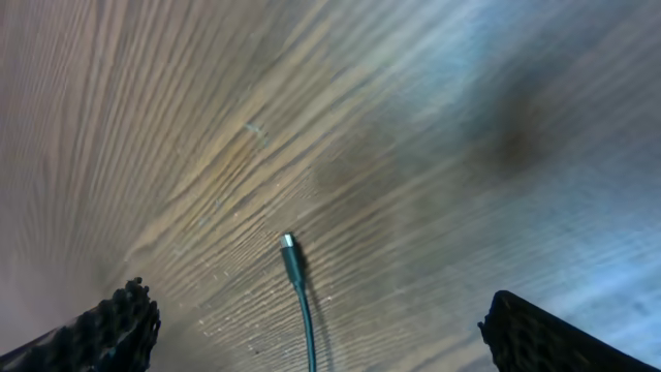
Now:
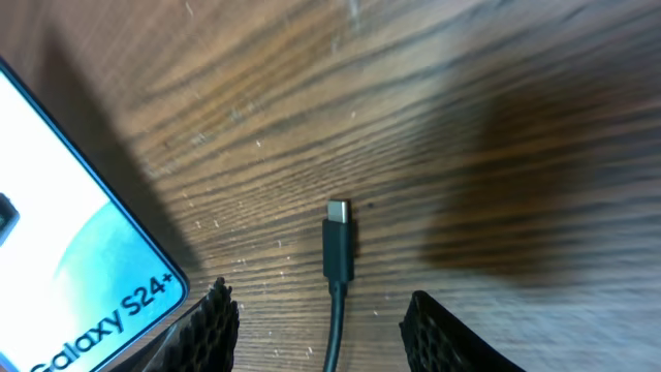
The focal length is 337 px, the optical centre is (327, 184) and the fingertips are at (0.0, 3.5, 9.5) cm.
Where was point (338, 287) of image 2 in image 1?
[297, 285]
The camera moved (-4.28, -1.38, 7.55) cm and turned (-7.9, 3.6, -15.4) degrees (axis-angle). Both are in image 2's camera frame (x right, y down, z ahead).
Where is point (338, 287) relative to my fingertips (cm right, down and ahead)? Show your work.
Match in image 1: (297, 285)
Lens distortion: small
Corrected for the turn = (297, 285) rotated by (7.9, -3.6, 15.4) degrees = (258, 223)
Shift in x = 258 - 338 = -80 px
Pixels from centre = 258 - 327 = -69 px
Depth = (focal length · move right - pixels from centre · move ahead) / shift = (337 · (-4.28) - (-69) · 7.55) / (-80) = (-1442.36 - (-520.95)) / (-80) = -921.41 / (-80) = 11.5 cm
Right of the camera = (x - centre x) · depth / focal length = (338 - 327) · 11.5 / 337 = 0.4 cm
Down from the camera = (y - centre y) · depth / focal length = (287 - 184) · 11.5 / 337 = 3.5 cm
Offset = (right, down, depth) - fingertips = (0.4, 3.5, 11.5) - (0.0, 3.5, 9.5) = (0.4, 0.0, 2.0) cm
Would the fingertips close on that exact spot? no
